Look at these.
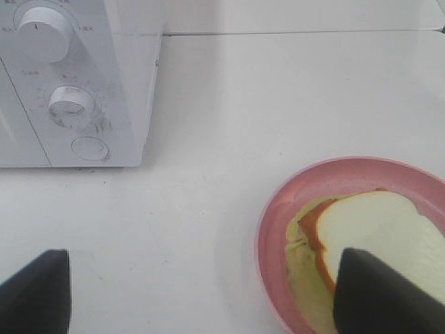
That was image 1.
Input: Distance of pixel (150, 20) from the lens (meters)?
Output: roughly 0.515 m
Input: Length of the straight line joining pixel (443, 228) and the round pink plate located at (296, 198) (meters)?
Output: roughly 0.133 m
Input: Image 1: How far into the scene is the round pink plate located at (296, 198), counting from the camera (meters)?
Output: roughly 0.444 m
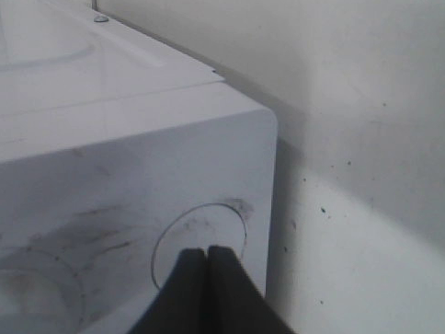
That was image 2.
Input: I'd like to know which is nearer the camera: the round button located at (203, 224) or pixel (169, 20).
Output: the round button located at (203, 224)
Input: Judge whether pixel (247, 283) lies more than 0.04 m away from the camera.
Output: yep
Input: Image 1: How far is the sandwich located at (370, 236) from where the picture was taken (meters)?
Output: roughly 0.375 m
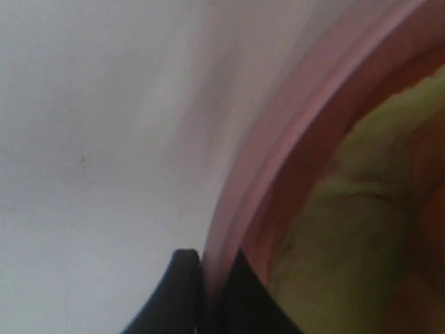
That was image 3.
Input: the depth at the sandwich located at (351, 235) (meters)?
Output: roughly 0.126 m
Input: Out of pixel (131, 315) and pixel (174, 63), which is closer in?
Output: pixel (174, 63)
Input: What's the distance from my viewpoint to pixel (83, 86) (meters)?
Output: roughly 0.152 m
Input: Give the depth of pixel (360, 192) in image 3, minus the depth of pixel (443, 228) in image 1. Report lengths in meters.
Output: -0.306 m
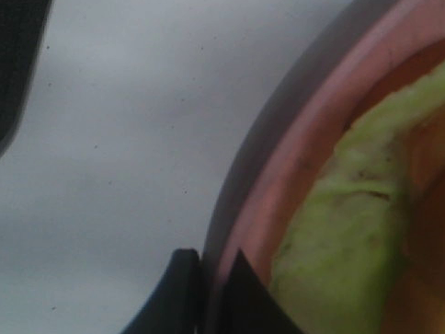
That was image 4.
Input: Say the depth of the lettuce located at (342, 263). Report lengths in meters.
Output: roughly 0.122 m
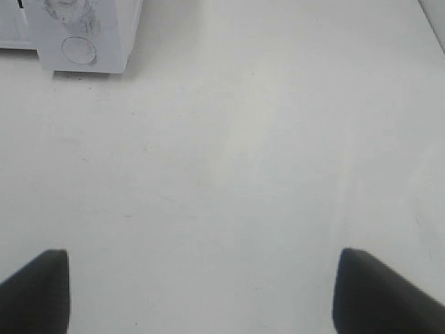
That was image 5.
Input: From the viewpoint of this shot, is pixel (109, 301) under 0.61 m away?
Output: yep
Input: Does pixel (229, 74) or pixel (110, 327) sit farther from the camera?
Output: pixel (229, 74)
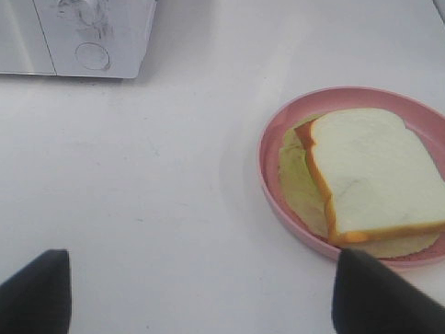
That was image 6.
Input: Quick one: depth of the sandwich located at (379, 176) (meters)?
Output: roughly 0.389 m
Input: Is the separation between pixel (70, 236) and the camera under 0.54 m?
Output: yep
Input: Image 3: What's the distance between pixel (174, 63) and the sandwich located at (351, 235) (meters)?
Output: roughly 0.082 m
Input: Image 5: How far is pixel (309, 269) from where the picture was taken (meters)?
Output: roughly 0.389 m
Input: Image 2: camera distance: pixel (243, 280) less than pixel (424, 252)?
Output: yep
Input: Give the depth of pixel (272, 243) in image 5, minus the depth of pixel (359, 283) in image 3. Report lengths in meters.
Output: 0.273 m
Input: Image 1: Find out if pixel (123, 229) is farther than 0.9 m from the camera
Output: nope
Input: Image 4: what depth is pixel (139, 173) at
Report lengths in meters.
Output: roughly 0.242 m
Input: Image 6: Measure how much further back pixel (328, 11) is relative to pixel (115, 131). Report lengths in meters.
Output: roughly 0.156 m
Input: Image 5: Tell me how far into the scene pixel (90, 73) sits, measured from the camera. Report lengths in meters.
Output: roughly 0.532 m
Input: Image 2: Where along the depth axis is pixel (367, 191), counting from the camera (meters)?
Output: roughly 0.145 m
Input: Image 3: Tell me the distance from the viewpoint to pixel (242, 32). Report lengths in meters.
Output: roughly 0.162 m
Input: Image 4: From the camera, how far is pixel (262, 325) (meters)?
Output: roughly 0.081 m
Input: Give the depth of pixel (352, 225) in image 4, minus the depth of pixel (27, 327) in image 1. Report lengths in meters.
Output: 0.029 m
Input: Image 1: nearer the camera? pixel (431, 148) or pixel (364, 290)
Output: pixel (364, 290)
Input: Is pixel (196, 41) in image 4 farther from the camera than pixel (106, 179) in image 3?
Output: yep
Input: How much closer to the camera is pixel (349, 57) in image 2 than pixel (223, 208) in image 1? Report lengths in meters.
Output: 0.314 m
